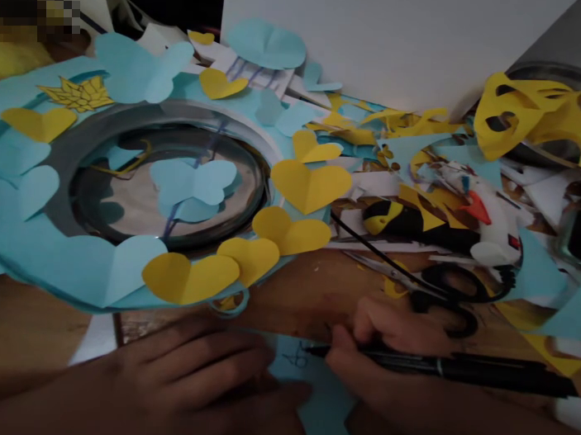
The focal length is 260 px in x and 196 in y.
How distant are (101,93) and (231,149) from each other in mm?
93

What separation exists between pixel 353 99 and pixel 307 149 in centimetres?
16.3

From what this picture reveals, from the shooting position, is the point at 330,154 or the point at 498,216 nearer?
the point at 330,154

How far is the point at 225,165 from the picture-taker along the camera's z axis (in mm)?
178

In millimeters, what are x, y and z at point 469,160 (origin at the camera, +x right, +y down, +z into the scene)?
(183, -77, 255)

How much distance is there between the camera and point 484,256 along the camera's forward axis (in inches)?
7.83

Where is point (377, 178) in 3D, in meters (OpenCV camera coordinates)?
(0.083, -0.049, 0.242)

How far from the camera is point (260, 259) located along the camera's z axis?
0.524 feet

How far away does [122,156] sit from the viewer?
0.591 ft

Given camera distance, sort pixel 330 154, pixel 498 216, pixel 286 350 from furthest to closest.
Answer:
pixel 498 216 → pixel 286 350 → pixel 330 154

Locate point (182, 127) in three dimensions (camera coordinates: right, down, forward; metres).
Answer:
(-0.091, -0.100, 0.209)

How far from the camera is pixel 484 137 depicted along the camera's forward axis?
0.228 m

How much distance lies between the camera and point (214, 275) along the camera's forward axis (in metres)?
0.154

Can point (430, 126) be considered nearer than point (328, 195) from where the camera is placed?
No

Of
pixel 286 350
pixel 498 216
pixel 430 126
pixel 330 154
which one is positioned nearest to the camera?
pixel 330 154

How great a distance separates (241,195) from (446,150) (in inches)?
8.57

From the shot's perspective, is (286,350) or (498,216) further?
(498,216)

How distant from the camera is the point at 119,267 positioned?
147 millimetres

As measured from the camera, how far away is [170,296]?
148 millimetres

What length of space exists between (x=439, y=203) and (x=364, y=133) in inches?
4.53

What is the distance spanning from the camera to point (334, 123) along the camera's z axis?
233mm

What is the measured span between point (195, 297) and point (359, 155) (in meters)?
0.205

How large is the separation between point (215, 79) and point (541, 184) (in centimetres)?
33.9
